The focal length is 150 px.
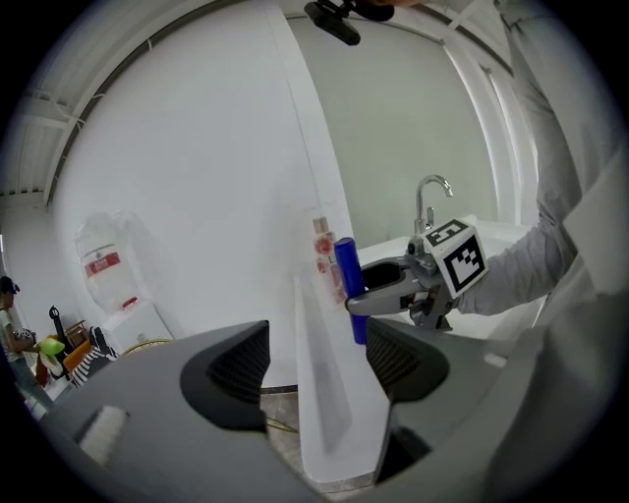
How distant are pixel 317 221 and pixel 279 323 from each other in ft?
1.632

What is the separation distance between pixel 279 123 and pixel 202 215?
43.1 cm

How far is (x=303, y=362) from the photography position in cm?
19.5

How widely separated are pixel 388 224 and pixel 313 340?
0.630 meters

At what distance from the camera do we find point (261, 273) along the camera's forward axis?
1.736 ft

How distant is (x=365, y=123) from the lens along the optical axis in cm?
55.7

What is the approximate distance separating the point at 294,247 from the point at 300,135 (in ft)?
1.293

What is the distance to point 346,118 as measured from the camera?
546mm

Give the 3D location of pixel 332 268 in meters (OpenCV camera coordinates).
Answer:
(0.034, 0.043, 0.311)

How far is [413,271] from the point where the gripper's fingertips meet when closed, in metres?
0.143

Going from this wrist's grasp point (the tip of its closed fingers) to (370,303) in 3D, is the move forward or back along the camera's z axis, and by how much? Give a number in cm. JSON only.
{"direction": "forward", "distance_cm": 5.9}

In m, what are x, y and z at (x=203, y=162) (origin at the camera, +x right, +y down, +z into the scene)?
(-0.414, -0.316, 0.418)

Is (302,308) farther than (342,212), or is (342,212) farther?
(342,212)

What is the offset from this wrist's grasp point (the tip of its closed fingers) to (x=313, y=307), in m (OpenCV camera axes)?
(-0.018, 0.100, 0.255)

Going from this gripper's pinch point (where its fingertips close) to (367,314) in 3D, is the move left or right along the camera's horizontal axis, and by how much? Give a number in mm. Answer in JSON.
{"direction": "right", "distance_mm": 56}

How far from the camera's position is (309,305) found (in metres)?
0.371

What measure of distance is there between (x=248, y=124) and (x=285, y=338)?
879mm

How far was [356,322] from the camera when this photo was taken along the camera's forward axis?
0.213 meters

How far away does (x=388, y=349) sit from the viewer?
2.50 inches

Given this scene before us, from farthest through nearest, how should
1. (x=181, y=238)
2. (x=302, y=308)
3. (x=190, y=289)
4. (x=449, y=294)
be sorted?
(x=190, y=289) → (x=181, y=238) → (x=302, y=308) → (x=449, y=294)

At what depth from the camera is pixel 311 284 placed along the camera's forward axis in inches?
19.23

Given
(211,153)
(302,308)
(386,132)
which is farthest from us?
(386,132)

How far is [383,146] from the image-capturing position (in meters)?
0.590

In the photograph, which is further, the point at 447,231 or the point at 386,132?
the point at 386,132

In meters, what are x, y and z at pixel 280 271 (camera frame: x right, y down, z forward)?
(-0.134, 0.086, 0.533)

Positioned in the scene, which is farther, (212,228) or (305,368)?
(212,228)

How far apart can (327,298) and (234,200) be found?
0.441m
